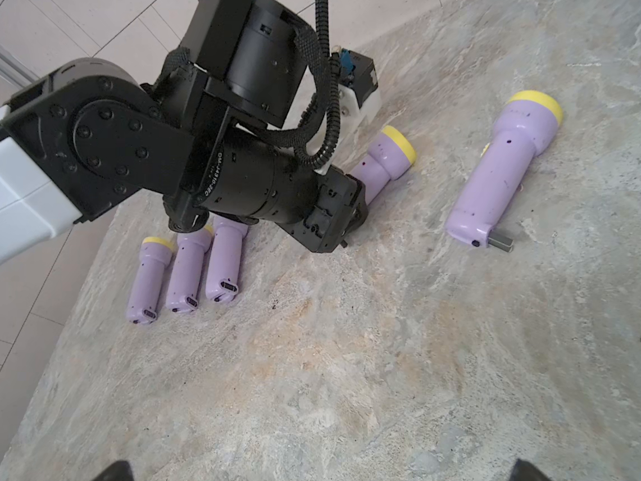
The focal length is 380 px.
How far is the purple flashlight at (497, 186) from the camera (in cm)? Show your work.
Real size ~ 12.5 cm
Edges: (474, 246), (536, 91)
Apparent size = sqrt((536 - 474)**2 + (246 - 91)**2) = 167 px
Depth = focal length * real size / apparent size = 380 * 12.5 / 167 = 28.4 cm
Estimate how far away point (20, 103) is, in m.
0.197
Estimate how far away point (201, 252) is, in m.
0.515
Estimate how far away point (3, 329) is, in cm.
70.8
